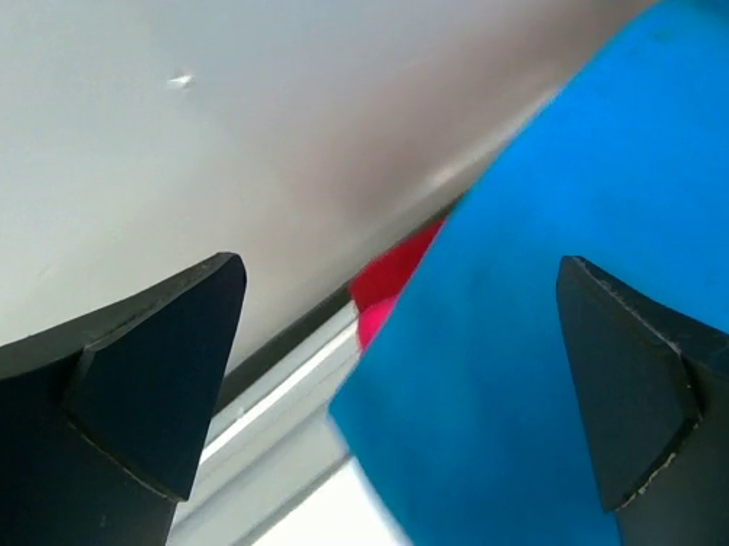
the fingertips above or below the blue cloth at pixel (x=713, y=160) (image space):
below
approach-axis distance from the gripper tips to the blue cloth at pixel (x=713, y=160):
5.5 centimetres
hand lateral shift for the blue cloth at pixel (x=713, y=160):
10.8 centimetres to the right
